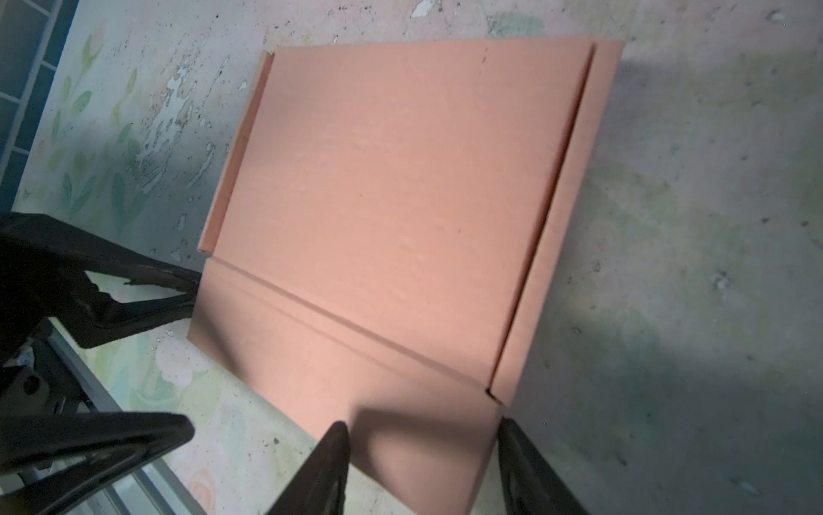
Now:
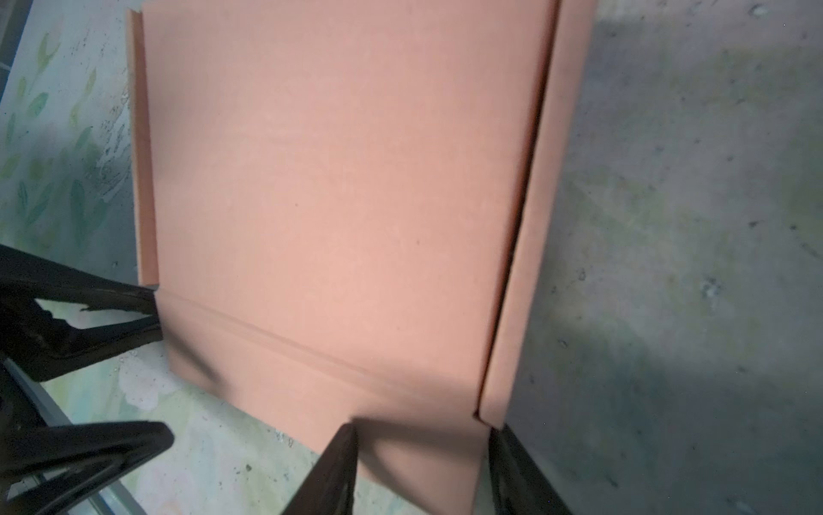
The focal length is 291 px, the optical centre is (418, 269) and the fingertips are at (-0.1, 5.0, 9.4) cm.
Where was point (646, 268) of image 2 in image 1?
[659, 261]
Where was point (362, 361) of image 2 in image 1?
[389, 332]
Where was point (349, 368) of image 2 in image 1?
[374, 340]
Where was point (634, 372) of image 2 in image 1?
[645, 358]
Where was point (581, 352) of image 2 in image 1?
[595, 340]
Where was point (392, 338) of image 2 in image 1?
[420, 316]
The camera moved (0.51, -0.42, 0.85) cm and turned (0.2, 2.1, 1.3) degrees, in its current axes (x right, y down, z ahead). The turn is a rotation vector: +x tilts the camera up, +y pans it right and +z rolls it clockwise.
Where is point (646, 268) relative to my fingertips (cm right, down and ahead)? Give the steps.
In image 1: (659, 261)
Lens distortion: small
Without the rotation = (659, 261) rotated by (-0.2, -2.1, -1.3) degrees = (641, 257)
Parallax in y = 257 − 268 = -11 px
Pixels from centre = 257 − 269 = -12 px
Depth = (focal length × move down − pixels from centre × move ahead) / parallax = (291 × (-0.42) − (-12) × 0.85) / (-11) = (-122.22 − (-10.2)) / (-11) = -112.02 / (-11) = 10.2 cm
Right of the camera = (x − centre x) × depth / focal length = (646 − 418) × 10.2 / 291 = 8.0 cm
Down from the camera = (y − centre y) × depth / focal length = (268 − 269) × 10.2 / 291 = 0.0 cm
Offset = (right, down, depth) − fingertips = (8.0, 0.0, 10.2) − (-0.1, 5.0, 9.4) = (8.1, -5.0, 0.8) cm
Between the fingers? no
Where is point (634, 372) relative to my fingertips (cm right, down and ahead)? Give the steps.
In image 1: (645, 358)
Lens distortion: small
Without the rotation = (645, 358) rotated by (-0.2, -2.1, -1.3) degrees = (630, 352)
Parallax in y = 352 − 372 = -20 px
Pixels from centre = 352 − 269 = 83 px
Depth = (focal length × move down − pixels from centre × move ahead) / parallax = (291 × (-0.42) − 83 × 0.85) / (-20) = (-122.22 − 70.55) / (-20) = -192.77 / (-20) = 9.6 cm
Right of the camera ≈ 7.1 cm
Down from the camera ≈ 3.2 cm
Offset = (right, down, depth) − fingertips = (7.1, 3.2, 9.6) − (-0.1, 5.0, 9.4) = (7.2, -1.8, 0.2) cm
Between the fingers? no
